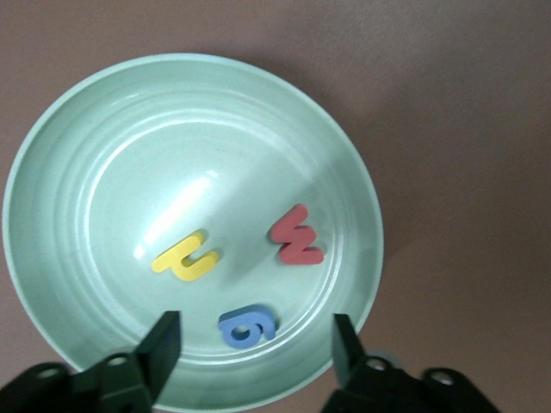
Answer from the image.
the blue foam g-like letter near (249, 326) sideways distance from gripper	left 7 millimetres
the blue foam g-like letter near (249, 326) distance along gripper axis	39 millimetres
